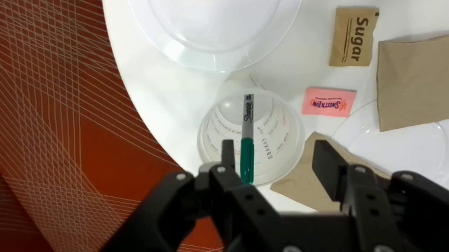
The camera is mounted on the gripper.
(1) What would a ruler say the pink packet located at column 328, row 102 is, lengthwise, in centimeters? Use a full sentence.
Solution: The longest measurement of the pink packet located at column 328, row 102 is around 6.2 cm.
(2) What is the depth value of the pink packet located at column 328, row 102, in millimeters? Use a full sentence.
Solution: Measured from the camera, the pink packet located at column 328, row 102 is 322 mm away.
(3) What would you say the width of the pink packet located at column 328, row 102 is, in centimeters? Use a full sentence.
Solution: The width across the pink packet located at column 328, row 102 works out to 3.4 cm.
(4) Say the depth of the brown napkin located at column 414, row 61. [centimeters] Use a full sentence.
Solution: The brown napkin located at column 414, row 61 is at a depth of 29.7 cm.
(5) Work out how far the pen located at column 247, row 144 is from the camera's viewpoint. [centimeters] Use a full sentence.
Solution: Relative to the camera, the pen located at column 247, row 144 sits at a depth of 24.6 cm.
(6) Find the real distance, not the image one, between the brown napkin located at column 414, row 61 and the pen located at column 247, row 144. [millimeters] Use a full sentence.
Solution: A straight line from the brown napkin located at column 414, row 61 to the pen located at column 247, row 144 would be 223 mm long.
